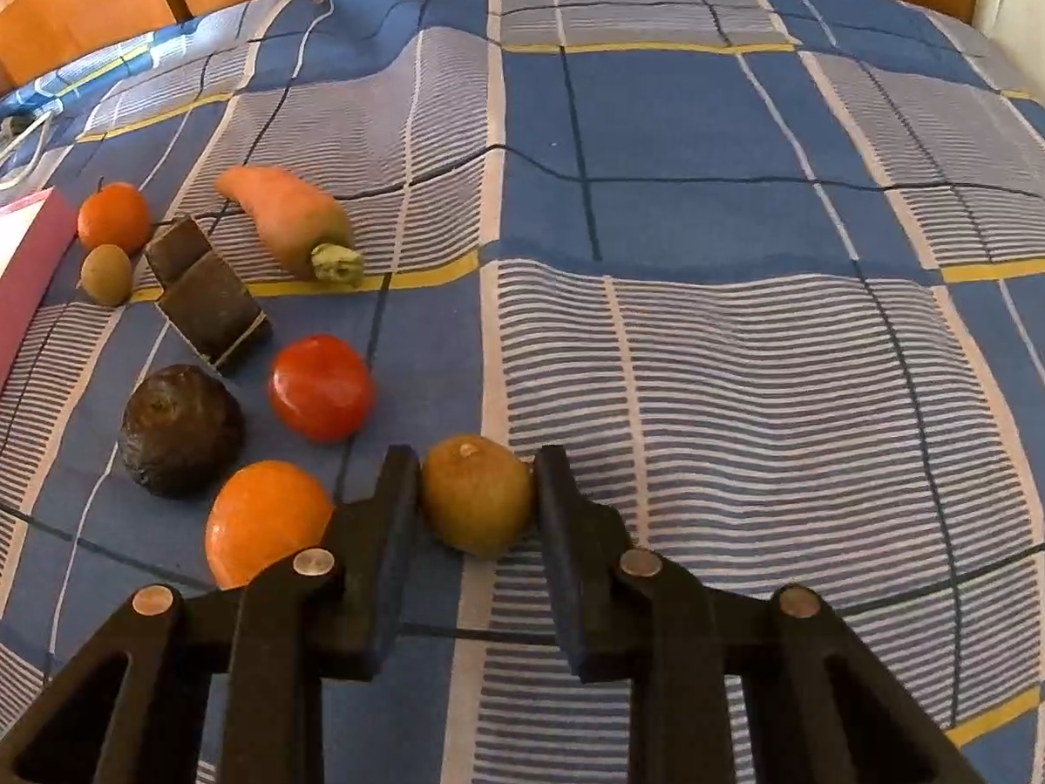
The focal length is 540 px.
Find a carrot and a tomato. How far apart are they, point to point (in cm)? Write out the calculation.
Carrot: pixel (300, 222), depth ≈ 16.9 cm
Tomato: pixel (319, 384), depth ≈ 13.5 cm
Gap in the image plane ≈ 5.1 cm
Depth gap = 16.9 - 13.5 = 3.4 cm
Distance = sqrt(gap in the image plane^2 + depth gap^2) = sqrt(5.1^2 + 3.4^2) = 6.1 cm
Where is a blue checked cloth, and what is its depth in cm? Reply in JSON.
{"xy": [770, 246], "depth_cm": 16.2}
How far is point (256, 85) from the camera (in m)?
0.288
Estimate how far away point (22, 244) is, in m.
0.200
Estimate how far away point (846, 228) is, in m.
0.161
